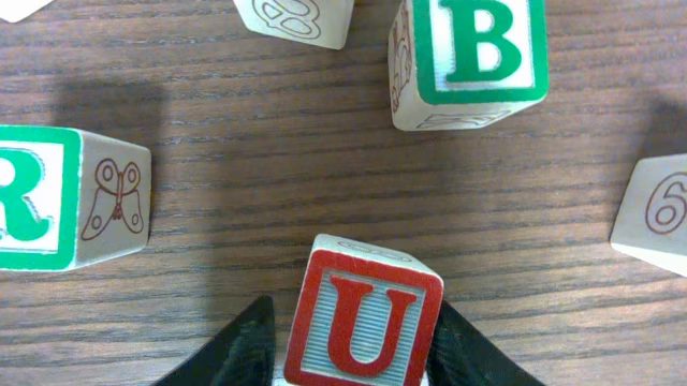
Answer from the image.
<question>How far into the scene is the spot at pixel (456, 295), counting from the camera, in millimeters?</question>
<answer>I'd say 106 mm.</answer>
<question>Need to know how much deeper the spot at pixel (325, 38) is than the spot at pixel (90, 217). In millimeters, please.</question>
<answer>Around 22 mm deeper.</answer>
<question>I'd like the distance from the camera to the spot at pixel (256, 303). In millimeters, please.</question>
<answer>87 mm or so.</answer>
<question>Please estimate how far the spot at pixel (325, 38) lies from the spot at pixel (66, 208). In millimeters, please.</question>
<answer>The distance is about 75 mm.</answer>
